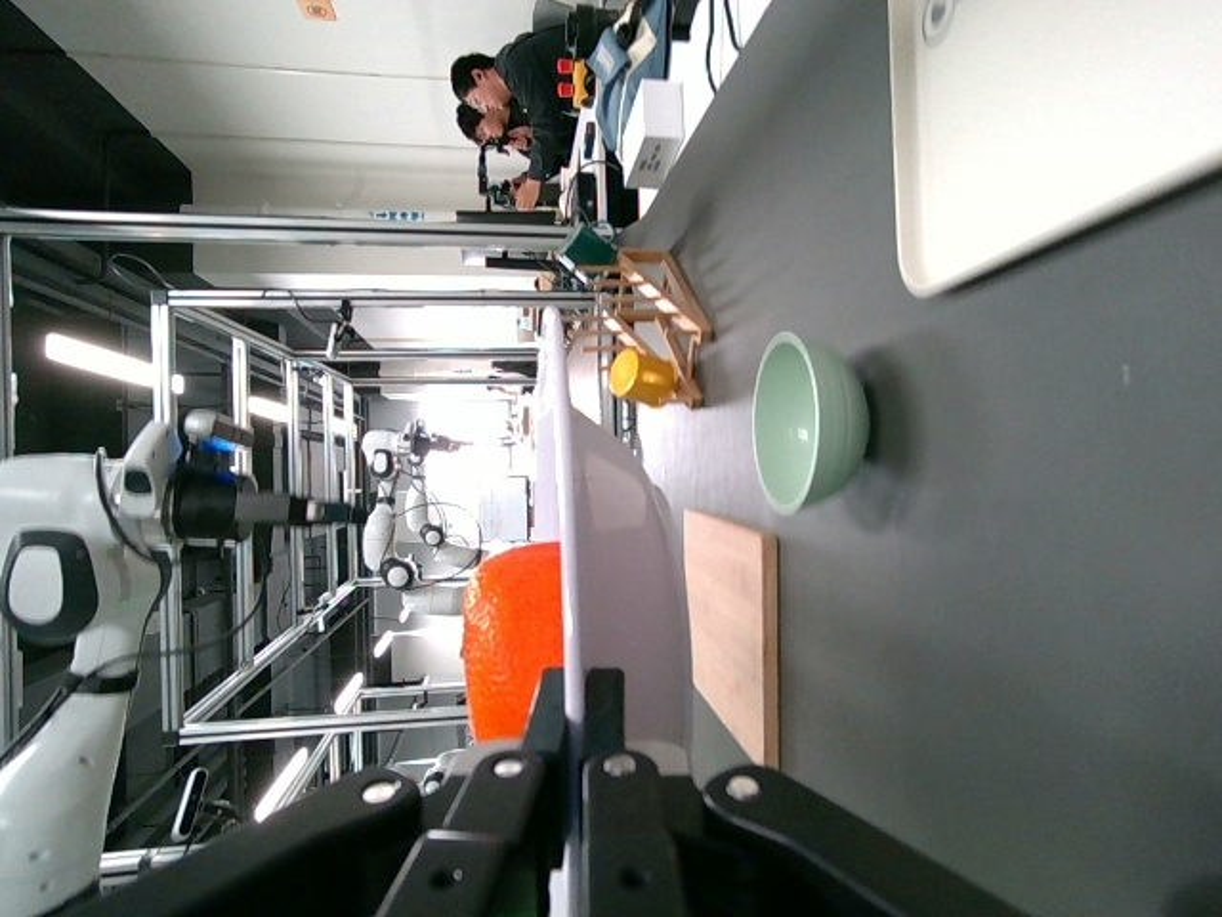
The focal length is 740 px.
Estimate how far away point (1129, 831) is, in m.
0.314
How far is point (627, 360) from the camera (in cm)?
101.2
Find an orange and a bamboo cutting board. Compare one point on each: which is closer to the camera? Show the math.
Orange: pixel (510, 600), depth ≈ 20.4 cm
Bamboo cutting board: pixel (728, 554), depth ≈ 83.4 cm
Comparison: 20.4 < 83.4
Closer: orange
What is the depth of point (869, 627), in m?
0.541
